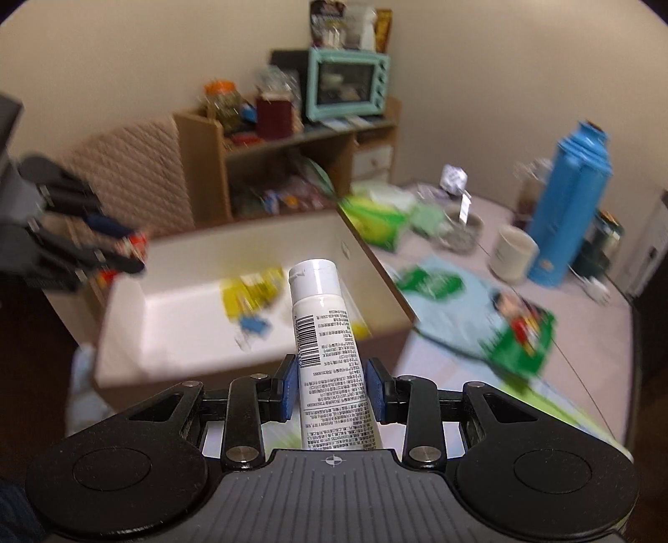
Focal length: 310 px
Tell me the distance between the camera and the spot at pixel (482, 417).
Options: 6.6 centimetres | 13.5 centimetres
6.6 centimetres
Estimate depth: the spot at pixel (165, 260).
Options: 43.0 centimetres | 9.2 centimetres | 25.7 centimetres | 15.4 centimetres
43.0 centimetres
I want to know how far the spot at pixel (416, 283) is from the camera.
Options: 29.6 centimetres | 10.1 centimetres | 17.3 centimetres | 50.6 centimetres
50.6 centimetres
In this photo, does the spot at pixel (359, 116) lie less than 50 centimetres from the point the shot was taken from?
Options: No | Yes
No
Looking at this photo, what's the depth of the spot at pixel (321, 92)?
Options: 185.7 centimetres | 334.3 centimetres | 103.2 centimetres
103.2 centimetres
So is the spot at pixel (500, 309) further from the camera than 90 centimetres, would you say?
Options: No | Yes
No
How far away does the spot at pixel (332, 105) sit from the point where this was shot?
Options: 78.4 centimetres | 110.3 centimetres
110.3 centimetres
